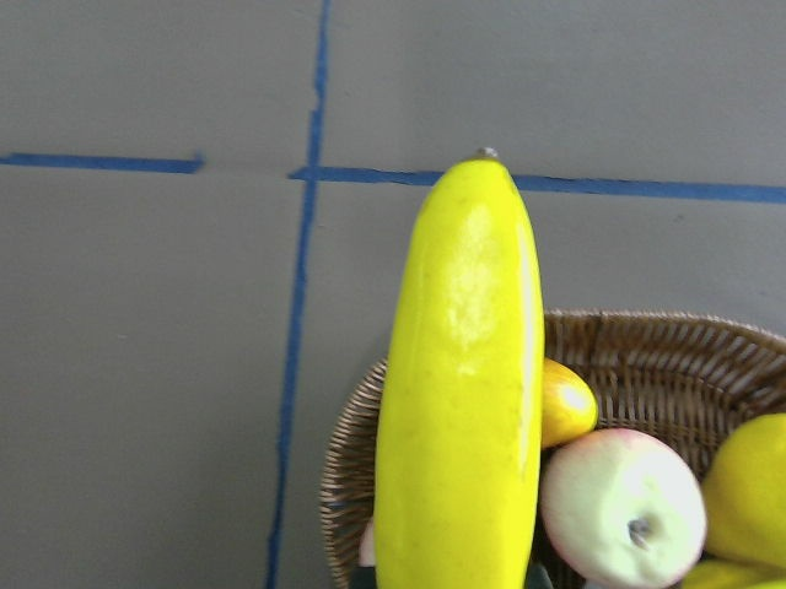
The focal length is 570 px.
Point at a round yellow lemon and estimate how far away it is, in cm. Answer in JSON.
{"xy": [743, 485], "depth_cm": 28.3}
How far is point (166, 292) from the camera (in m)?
0.422
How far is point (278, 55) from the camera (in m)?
0.418
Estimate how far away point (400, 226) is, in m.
0.391
